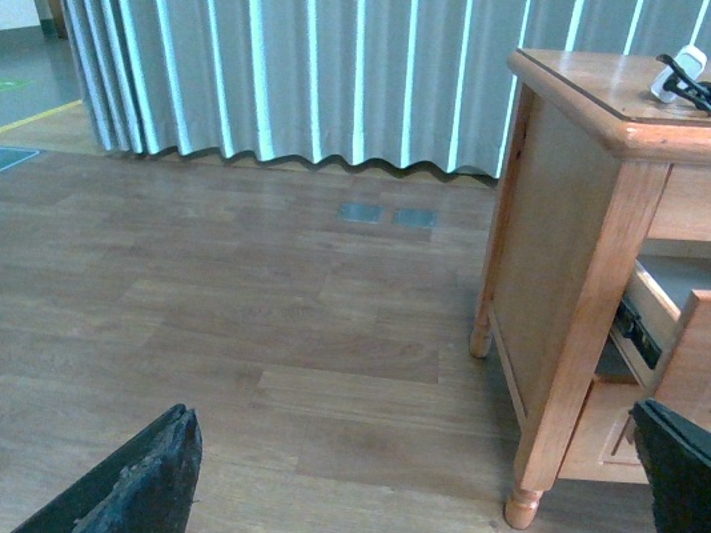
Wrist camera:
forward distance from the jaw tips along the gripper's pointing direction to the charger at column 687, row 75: 14.4 inches
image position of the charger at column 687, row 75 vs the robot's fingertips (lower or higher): higher
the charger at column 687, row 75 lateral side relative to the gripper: right
